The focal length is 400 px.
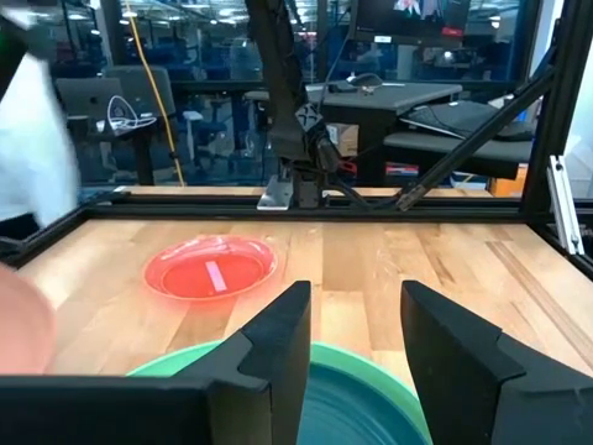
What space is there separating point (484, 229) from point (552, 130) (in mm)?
170

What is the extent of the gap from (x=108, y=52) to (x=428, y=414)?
3457 mm

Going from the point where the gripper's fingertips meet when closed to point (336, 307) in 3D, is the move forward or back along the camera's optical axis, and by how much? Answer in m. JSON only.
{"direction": "forward", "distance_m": 0.312}

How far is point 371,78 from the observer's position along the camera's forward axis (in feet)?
4.12

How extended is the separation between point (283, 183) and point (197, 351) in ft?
1.34

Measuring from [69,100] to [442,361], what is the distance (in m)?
2.23

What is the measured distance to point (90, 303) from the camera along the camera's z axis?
43.4 cm

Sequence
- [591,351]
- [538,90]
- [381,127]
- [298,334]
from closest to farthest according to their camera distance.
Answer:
[298,334] → [591,351] → [538,90] → [381,127]

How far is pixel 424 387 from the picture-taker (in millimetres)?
86

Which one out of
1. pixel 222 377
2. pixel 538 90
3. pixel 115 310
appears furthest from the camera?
pixel 538 90

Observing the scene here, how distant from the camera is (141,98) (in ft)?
6.83

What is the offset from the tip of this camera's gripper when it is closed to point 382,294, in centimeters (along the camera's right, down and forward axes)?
(8.0, 6.0, 33.1)

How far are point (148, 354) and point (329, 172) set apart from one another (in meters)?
0.37

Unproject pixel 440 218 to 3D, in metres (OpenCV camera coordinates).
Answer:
(0.228, -0.007, 0.622)

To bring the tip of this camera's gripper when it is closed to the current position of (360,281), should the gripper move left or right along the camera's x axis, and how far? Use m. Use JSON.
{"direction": "right", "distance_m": 0.060}

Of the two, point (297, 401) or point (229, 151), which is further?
point (229, 151)

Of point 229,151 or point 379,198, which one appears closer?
point 379,198

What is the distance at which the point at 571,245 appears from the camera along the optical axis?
0.52 metres

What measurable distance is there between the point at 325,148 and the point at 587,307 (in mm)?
386

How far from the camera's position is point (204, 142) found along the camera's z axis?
3120 mm

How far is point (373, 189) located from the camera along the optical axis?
74.3 centimetres

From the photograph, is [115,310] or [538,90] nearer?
[115,310]

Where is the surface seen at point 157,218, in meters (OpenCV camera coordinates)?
(-0.220, -0.007, 0.647)

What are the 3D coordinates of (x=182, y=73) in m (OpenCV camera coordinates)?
(-0.859, -1.125, 3.074)

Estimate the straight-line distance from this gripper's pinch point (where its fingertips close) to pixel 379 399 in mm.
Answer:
181

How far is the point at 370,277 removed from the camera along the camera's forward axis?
18.65 inches

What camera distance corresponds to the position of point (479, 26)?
129.24 inches
